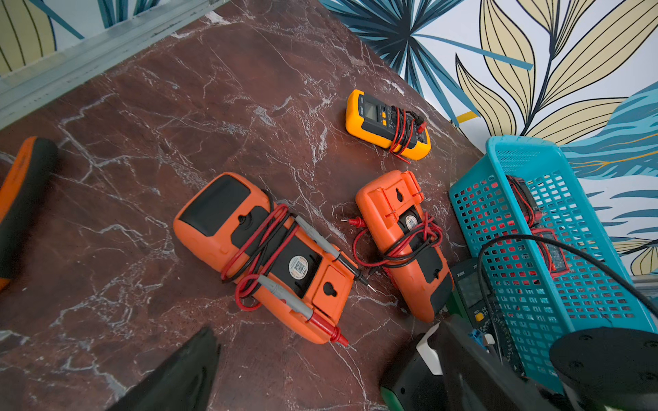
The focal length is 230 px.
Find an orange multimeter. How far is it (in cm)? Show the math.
Location: (389, 126)
Edge pixels: (346, 110), (430, 143)
Apparent span = sqrt((430 - 346)^2 + (143 - 110)^2) = 90 px
Actual span ≈ 14.3 cm
Depth = focal length * actual span / apparent span = 230 * 14.3 / 90 = 36.5 cm
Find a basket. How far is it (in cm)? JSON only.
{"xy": [547, 307], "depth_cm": 28.7}
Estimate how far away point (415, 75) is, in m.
0.50
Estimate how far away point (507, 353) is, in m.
0.32
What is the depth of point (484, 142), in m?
0.54
